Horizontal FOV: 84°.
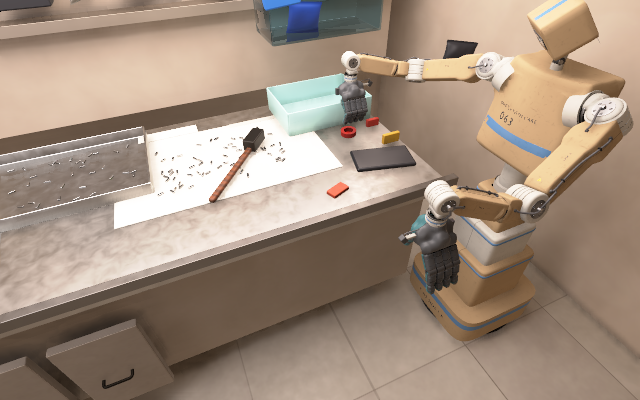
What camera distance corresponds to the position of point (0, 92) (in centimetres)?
174.8

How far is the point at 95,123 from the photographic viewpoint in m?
2.54

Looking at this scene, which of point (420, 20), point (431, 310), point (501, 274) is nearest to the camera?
point (501, 274)

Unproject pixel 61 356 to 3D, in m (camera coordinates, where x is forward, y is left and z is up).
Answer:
(1.201, 0.876, -0.530)

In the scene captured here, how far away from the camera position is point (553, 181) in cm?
103.9

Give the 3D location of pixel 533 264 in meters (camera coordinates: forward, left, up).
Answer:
(2.249, -1.355, -0.409)

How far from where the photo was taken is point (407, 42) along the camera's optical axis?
279.1 centimetres

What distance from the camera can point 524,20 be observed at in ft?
6.11

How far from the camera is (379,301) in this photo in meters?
2.07

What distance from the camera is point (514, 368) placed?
176.8 centimetres

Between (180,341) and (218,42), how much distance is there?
5.195ft

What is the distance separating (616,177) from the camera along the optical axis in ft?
5.44

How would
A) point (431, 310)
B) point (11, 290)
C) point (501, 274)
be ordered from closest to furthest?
point (11, 290), point (501, 274), point (431, 310)

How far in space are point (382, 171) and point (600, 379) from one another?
1.48 meters

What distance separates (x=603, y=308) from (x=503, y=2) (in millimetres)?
1742

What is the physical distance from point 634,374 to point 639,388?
68 millimetres

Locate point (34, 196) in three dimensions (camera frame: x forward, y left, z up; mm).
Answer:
(1493, 1203, 15)

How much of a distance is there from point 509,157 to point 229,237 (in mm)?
1106

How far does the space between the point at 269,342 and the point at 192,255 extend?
3.014 ft

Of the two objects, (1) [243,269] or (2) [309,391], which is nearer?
(1) [243,269]

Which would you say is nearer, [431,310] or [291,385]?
[291,385]

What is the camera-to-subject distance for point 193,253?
125.5cm
